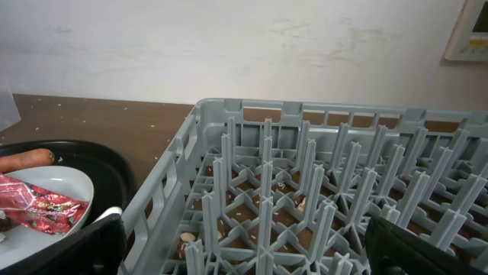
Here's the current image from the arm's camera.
Question: Is the gripper's right side, from the camera's view, the side facing the red wrapper?
Answer: no

Question: With the gripper at the image centre, which of its sides is more likely to bump the red wrapper, left or right?
Answer: left

Question: If you scatter-plot the objects' pixel coordinates on matplotlib's default y-up axes without inverting them, which of the orange carrot or the red wrapper is plotted lower?
Answer: the orange carrot

Question: Suppose the orange carrot and a cup placed at the exact middle of the image trade positions. Which way does the orange carrot travel, left or right?
Answer: right

